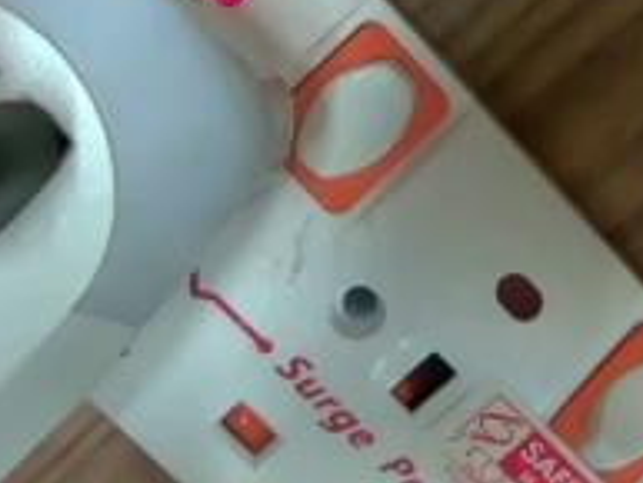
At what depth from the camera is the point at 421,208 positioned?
0.455 feet

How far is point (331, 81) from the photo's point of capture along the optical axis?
13.8cm

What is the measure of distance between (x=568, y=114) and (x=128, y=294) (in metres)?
0.075

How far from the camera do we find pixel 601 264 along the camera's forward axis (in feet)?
0.466

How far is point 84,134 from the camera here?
0.105 m

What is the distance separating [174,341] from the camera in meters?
0.145

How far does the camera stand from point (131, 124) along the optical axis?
4.15 inches

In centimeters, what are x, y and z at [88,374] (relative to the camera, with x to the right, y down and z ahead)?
(-2.4, 1.4, 11.8)

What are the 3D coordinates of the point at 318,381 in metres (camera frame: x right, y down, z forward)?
(0.000, 0.019, 0.144)

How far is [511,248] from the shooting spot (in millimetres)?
140

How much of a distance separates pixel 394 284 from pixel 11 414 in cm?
5.0

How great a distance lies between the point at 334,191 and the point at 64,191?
41 millimetres

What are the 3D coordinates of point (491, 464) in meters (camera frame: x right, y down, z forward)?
(0.023, 0.030, 0.143)

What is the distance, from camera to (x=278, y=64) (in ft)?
0.446

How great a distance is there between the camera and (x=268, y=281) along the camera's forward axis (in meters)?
0.141
